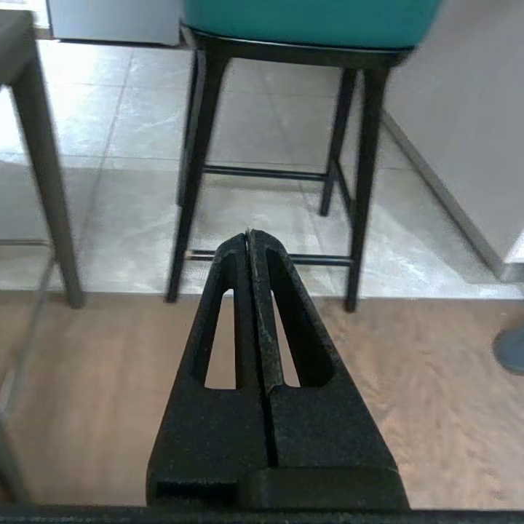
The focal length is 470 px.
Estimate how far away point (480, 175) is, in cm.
111.6
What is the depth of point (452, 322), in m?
1.021
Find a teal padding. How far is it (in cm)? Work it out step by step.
Location: (379, 24)
Endpoints: (185, 24), (430, 24)
Size in the image = 430 - 185 = 245 px
True size ~ 34.9 cm
Distance from the camera = focal length * true size / size in the image = 470 * 34.9 / 245 = 67.0 cm
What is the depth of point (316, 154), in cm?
158.2
